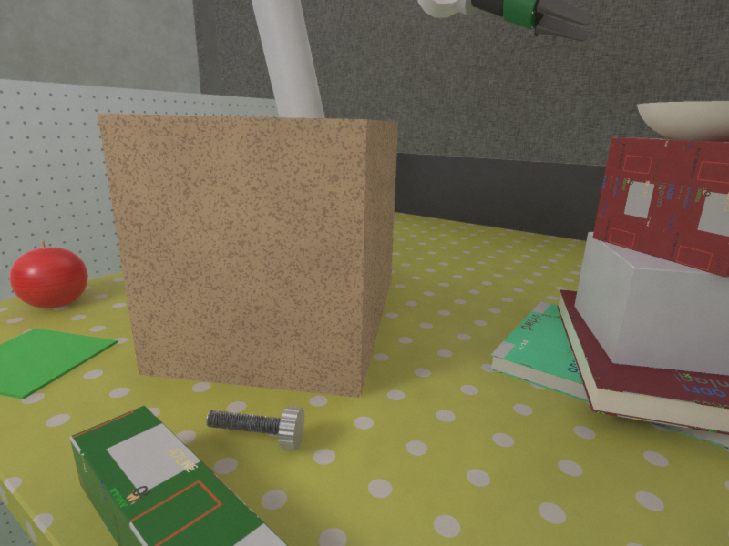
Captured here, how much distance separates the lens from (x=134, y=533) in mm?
207

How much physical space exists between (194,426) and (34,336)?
0.251 m

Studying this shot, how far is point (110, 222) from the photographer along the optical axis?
959 mm

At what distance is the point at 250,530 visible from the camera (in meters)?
0.206

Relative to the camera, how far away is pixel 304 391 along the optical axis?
379 millimetres

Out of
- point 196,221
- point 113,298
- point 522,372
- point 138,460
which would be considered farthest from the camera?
point 113,298

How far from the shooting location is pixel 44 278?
49.8cm

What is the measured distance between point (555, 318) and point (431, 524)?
12.27 inches

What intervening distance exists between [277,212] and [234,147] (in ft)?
0.179

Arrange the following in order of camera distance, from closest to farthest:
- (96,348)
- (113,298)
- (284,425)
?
(284,425) → (96,348) → (113,298)

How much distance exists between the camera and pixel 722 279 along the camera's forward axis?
1.073 feet

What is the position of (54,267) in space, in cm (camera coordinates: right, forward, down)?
(-35.0, 50.4, -0.6)

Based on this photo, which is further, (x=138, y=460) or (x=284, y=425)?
(x=284, y=425)

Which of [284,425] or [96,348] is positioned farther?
[96,348]

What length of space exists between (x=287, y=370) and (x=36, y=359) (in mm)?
242

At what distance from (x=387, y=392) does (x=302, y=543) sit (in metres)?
0.155

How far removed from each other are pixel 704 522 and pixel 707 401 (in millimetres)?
88

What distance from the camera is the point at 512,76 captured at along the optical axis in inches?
100.22

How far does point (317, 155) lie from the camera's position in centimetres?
31.5

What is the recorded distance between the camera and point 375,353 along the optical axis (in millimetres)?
445

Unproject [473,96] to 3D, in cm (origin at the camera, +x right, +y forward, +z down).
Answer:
(66.0, 270.7, -107.4)

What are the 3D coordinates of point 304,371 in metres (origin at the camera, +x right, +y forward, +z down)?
(-0.050, 0.373, 0.083)

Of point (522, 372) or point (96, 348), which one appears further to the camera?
point (96, 348)
